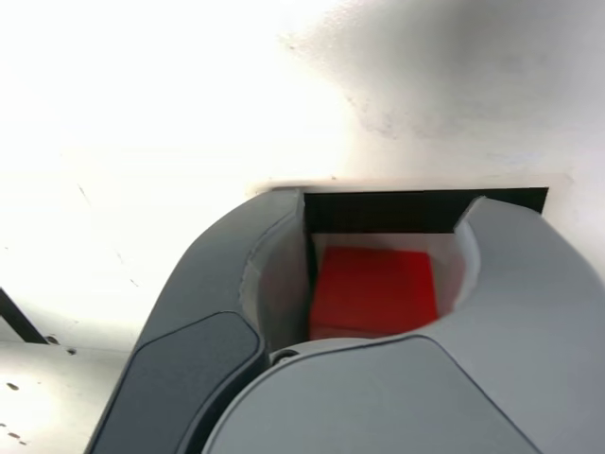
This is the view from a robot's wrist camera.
the depth at the red cube at x=373, y=288, in mm? Just the number.
Answer: 128
Distance between the point at x=104, y=316 and the red cube at x=373, y=288 please
In mm, please. Just the number.
Answer: 161
How much more distant from the viewpoint is the point at x=144, y=248 than the point at x=406, y=209, in mm? Just the number.
Answer: 37
What's the z-distance of the point at x=104, y=316 from the camera, in mm? Just the number.
Answer: 208
I need to know: is the point at x=284, y=381 nearer the camera than the point at x=482, y=139 is?
Answer: yes
